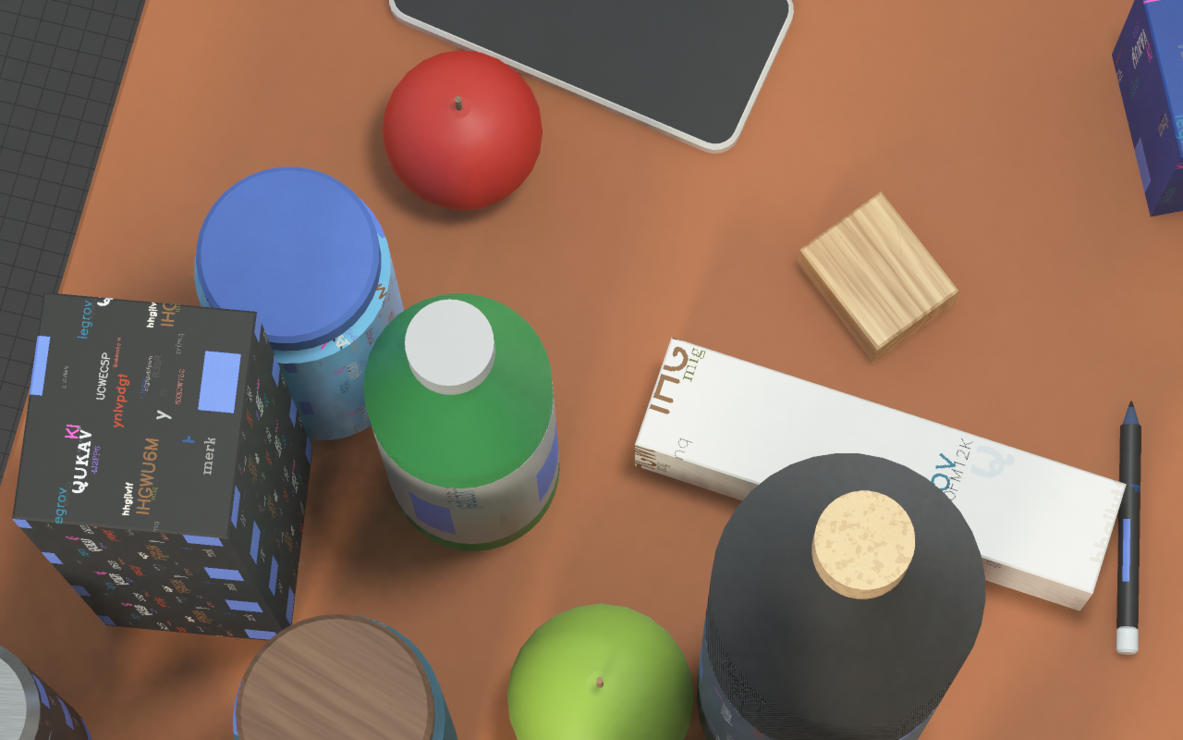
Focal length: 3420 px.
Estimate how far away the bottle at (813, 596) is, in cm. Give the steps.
Actual size ≈ 8.8 cm
Endpoints: (708, 596), (984, 596)
Size in pixels = 984 - 708 = 276 px
Distance from the camera = focal length · actual size / size in pixels = 3420 · 8.8 / 276 = 109.0 cm
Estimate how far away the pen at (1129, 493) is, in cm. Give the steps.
Actual size ≈ 10.0 cm
Endpoints: (1127, 654), (1131, 402)
Size in pixels = √((1131 - 1127)² + (654 - 402)²) = 252 px
Distance from the camera = focal length · actual size / size in pixels = 3420 · 10.0 / 252 = 135.7 cm
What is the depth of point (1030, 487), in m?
1.30
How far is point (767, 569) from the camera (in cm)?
106.4
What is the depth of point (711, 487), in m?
1.33
